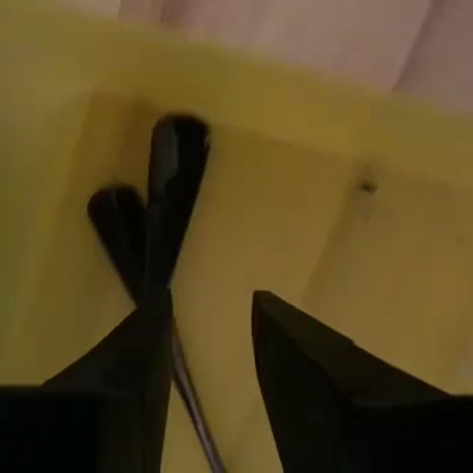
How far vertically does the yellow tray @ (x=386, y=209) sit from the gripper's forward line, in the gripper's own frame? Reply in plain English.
Measured in the wrist cam image, the yellow tray's vertical distance from the end effector's aim line is 1.4 centimetres up.
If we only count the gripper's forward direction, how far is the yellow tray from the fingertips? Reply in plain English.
Moving straight along its axis, the tool tip reaches the level of the yellow tray after 4.9 centimetres.
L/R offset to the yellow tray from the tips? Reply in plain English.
The left-right offset of the yellow tray with respect to the end effector is 6.2 centimetres right.
